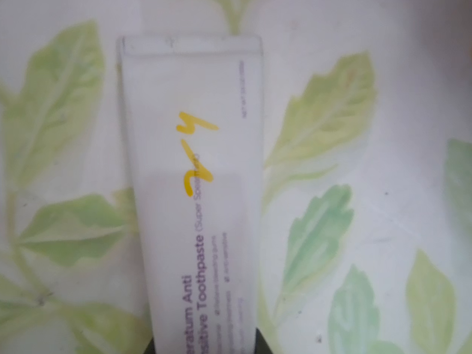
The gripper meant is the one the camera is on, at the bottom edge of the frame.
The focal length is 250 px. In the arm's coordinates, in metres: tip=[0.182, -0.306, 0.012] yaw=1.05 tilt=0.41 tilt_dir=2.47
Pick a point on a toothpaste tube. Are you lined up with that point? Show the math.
Toothpaste tube: pixel (192, 179)
Spot straight below the gripper: (213, 346)
Offset right in the image ≈ -0.007 m
Offset up in the image ≈ 0.058 m
Image right, in the arm's axes = (cos(yaw), sin(yaw)) = (cos(1.05), sin(1.05)) = (0.498, 0.867)
Image up, in the arm's axes = (-sin(yaw), cos(yaw)) = (-0.867, 0.498)
Move = offset right × image right + offset up × image up = -0.007 × (0.498, 0.867) + 0.058 × (-0.867, 0.498) = (-0.054, 0.023) m
Goal = tip + move = (0.182, -0.306) + (-0.054, 0.023) = (0.128, -0.283) m
Distance to move = √((-0.054)² + 0.023²) = 0.059 m
Lined up (within 0.02 m)? 0.059 ≥ 0.02, so no
